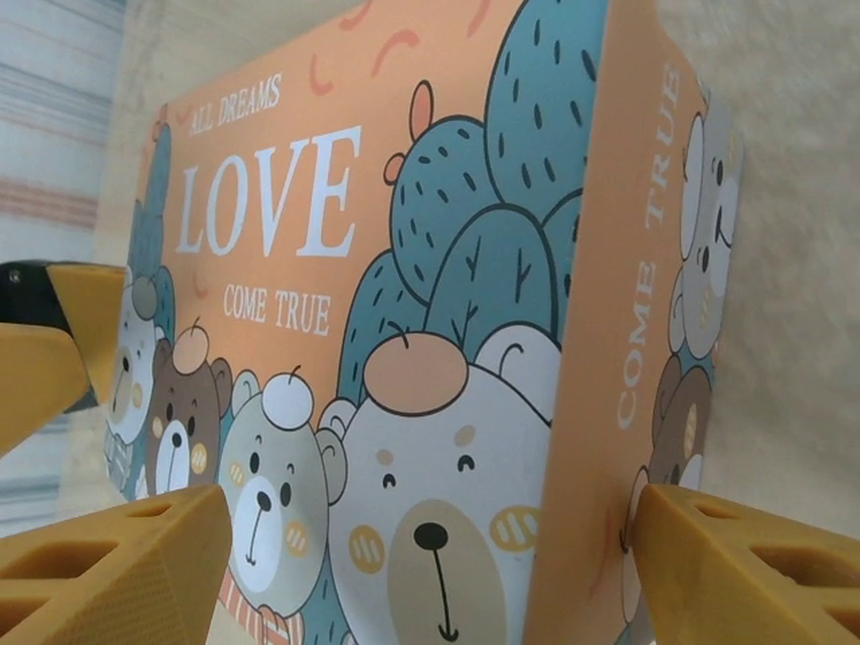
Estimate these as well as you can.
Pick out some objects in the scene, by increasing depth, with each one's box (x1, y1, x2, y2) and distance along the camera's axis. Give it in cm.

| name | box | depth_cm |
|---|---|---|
| striped white cloth | [0, 0, 125, 261] | 51.3 |
| striped white cloth | [0, 417, 69, 538] | 55.6 |

